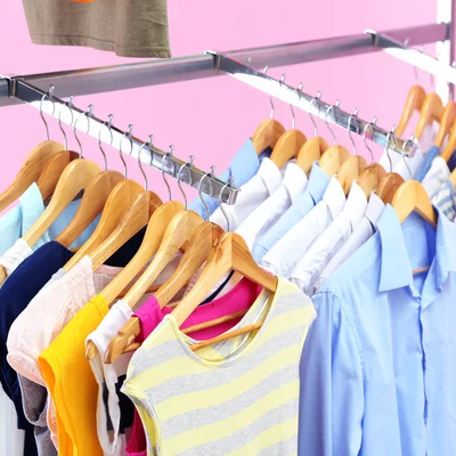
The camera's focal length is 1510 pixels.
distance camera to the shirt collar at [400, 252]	250 cm.
